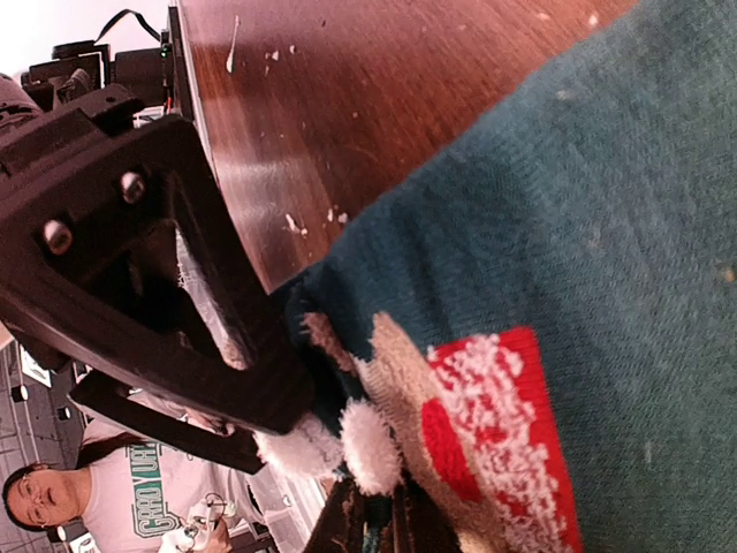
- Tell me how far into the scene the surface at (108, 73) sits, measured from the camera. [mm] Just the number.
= 272
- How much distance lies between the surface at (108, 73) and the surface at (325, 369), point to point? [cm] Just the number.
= 36.6
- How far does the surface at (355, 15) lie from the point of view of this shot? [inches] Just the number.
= 2.9
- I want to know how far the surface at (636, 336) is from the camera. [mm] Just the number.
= 37
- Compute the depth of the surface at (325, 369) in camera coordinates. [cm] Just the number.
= 8.3
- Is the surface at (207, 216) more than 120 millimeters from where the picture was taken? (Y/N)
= N
